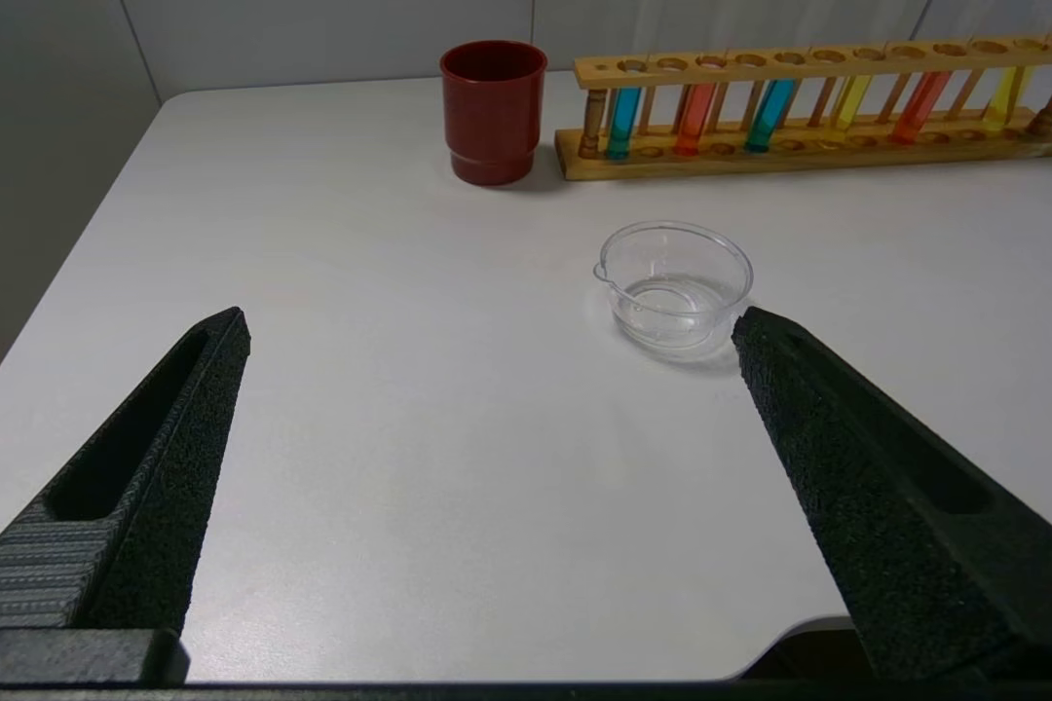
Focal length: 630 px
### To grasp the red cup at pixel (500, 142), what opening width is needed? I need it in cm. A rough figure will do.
about 7cm

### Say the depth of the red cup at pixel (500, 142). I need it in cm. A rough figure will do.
about 49cm

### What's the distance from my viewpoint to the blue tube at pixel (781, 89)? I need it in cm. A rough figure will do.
about 47cm

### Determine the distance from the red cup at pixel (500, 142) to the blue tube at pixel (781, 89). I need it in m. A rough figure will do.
about 0.21m

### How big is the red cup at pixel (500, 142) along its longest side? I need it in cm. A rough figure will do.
about 12cm

